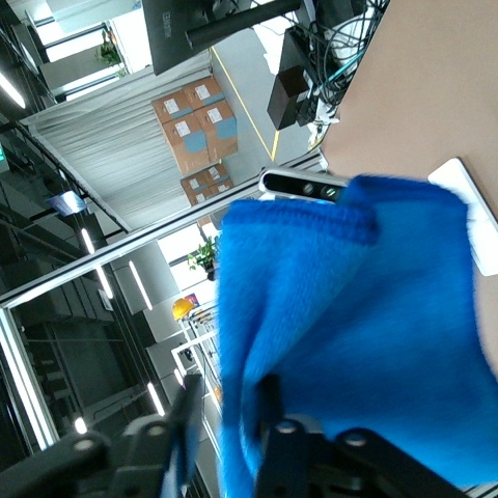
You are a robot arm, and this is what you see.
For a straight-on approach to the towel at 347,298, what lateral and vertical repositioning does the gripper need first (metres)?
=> right 0.046 m / up 0.042 m
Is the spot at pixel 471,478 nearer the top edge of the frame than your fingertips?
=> no
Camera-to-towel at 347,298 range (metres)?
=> 0.157 m
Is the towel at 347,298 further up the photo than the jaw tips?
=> yes
